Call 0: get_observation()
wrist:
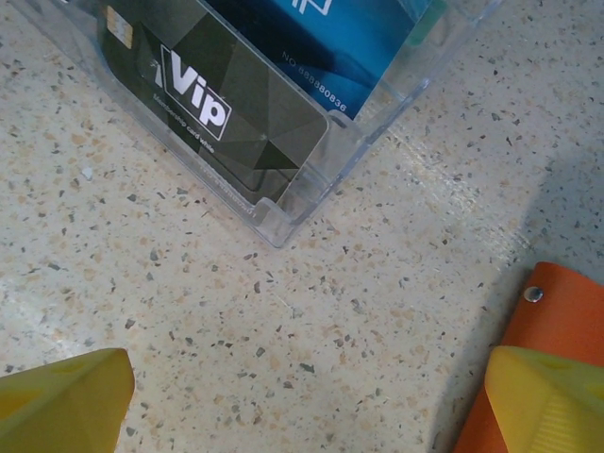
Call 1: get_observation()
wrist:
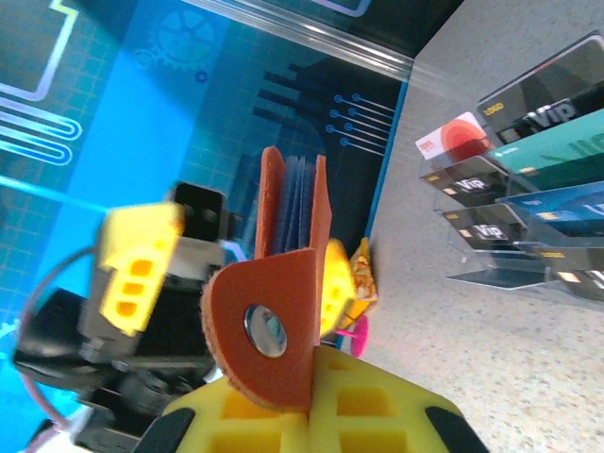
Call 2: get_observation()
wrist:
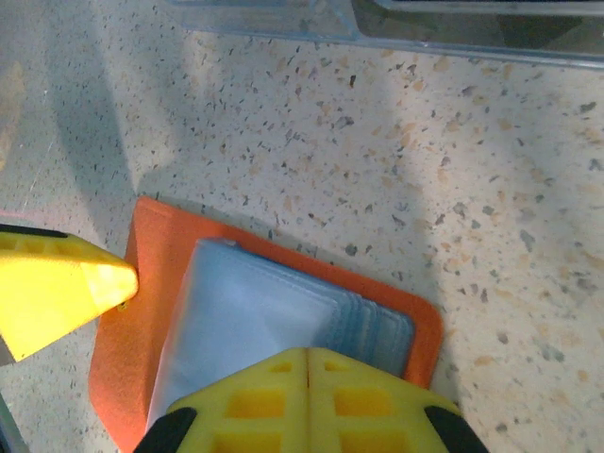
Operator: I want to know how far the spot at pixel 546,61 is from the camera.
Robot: 3.0 inches
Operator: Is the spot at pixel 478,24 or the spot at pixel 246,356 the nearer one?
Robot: The spot at pixel 478,24
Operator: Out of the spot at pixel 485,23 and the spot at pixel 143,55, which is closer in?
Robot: The spot at pixel 485,23
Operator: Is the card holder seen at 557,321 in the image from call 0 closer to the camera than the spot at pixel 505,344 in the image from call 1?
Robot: Yes
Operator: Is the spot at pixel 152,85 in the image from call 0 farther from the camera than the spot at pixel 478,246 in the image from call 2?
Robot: Yes
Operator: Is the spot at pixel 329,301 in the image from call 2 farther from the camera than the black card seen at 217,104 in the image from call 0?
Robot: No
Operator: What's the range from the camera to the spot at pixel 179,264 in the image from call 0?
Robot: 5.3 inches
